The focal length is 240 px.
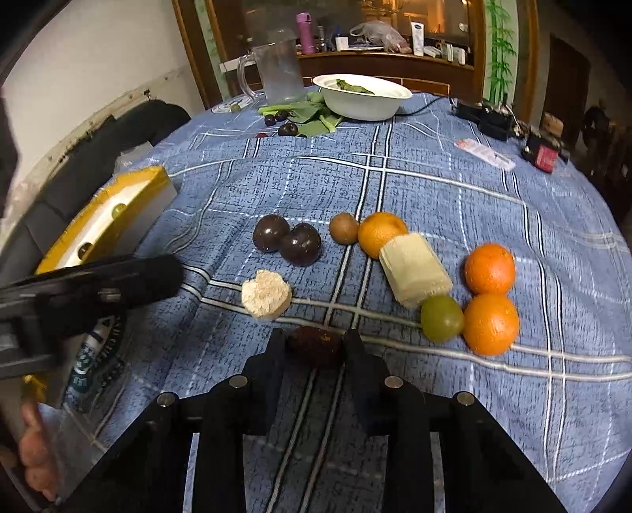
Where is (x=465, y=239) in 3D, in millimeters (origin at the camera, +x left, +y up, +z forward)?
(-117, 25, 157)

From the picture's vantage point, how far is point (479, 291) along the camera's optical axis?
0.388 ft

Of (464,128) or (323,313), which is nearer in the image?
(323,313)

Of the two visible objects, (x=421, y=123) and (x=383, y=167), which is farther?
(x=421, y=123)

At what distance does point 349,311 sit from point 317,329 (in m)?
0.026

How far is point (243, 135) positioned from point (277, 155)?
5.44 inches

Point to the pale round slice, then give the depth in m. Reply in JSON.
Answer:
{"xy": [266, 294], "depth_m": 0.138}

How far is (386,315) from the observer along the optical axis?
0.133 meters

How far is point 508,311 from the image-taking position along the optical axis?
0.307 feet

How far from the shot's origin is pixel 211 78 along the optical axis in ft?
3.503

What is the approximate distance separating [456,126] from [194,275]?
16.45 inches

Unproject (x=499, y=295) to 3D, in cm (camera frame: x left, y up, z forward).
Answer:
(-10.0, -1.3, 10.1)

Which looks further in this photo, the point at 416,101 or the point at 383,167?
the point at 416,101

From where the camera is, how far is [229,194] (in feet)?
0.719

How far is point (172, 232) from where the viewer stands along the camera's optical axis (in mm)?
209

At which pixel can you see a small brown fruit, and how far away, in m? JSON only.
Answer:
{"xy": [315, 343], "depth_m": 0.114}

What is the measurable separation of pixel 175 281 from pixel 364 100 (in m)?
0.314

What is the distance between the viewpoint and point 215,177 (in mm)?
241

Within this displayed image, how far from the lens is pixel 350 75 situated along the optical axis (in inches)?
12.59
